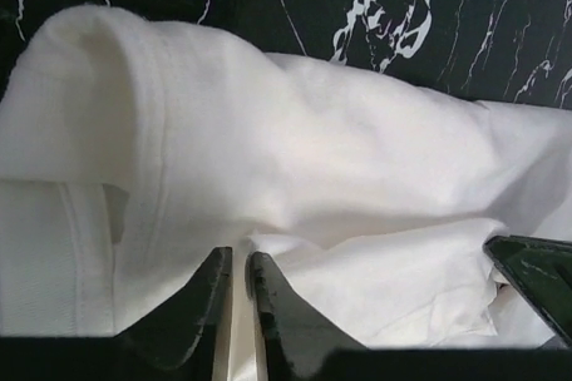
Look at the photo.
Query: you're the gripper. is the white cloth at (143, 146) less than 0.02 m from your fingertips?
Result: nope
